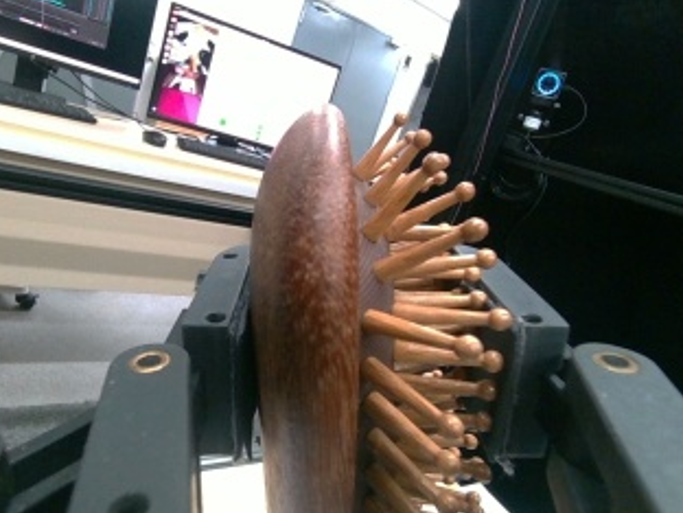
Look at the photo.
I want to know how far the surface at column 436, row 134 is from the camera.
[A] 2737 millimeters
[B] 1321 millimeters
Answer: [B]
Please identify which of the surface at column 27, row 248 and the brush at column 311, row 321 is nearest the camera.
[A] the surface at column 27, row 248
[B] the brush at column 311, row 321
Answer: [B]
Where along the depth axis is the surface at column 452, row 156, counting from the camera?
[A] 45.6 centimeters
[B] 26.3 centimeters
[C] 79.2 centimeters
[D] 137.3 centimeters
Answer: [D]
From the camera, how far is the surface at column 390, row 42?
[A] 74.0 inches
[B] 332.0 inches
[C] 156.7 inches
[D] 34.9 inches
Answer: [C]
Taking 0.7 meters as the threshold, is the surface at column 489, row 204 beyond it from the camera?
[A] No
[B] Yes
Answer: [B]
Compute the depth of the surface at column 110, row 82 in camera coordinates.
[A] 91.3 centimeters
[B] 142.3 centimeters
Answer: [B]
